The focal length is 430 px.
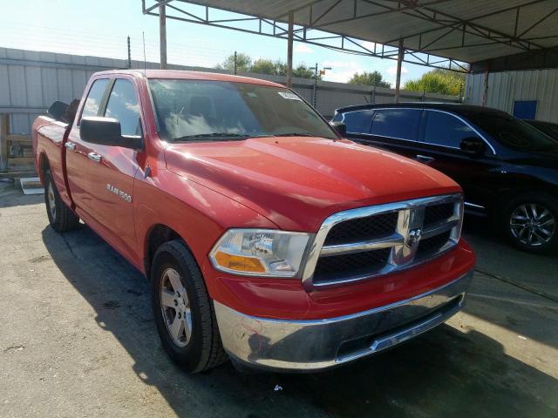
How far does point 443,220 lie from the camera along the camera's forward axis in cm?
268

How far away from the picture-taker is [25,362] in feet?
8.95

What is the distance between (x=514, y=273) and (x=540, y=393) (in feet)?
7.24

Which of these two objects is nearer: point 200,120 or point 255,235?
point 255,235

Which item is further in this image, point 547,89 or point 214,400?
point 547,89

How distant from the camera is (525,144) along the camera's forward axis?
18.3 ft

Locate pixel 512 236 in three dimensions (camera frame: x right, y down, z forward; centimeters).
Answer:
(288, 34, 536)

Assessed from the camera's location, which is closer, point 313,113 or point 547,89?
point 313,113

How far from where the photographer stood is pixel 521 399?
2.54 m

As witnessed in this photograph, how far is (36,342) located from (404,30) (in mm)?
14108

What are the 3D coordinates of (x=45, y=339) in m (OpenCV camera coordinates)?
(-1.61, 0.90, 3.01)

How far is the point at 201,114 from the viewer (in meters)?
3.25

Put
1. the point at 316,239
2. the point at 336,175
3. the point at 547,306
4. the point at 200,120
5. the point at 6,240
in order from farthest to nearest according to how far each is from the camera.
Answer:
the point at 6,240 > the point at 547,306 > the point at 200,120 > the point at 336,175 > the point at 316,239

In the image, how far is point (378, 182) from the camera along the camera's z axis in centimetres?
234

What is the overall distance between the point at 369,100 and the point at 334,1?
313 inches

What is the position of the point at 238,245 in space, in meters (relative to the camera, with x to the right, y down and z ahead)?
(-0.20, 0.17, 2.09)

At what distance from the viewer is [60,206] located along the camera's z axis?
518cm

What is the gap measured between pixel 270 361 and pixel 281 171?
0.99 m

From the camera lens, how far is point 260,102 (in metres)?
3.67

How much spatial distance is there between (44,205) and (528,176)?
700cm

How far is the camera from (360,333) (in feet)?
6.87

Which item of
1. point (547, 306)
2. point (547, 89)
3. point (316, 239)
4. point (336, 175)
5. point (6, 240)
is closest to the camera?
point (316, 239)

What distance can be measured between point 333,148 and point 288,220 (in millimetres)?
1185
